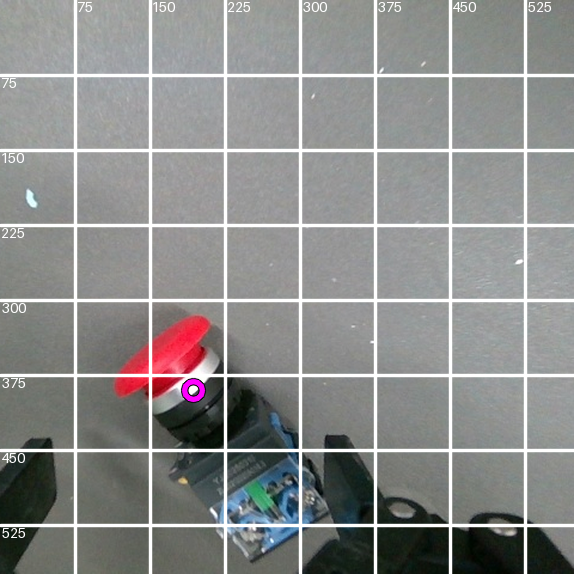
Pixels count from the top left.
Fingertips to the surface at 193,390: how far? It's 3.5 centimeters.
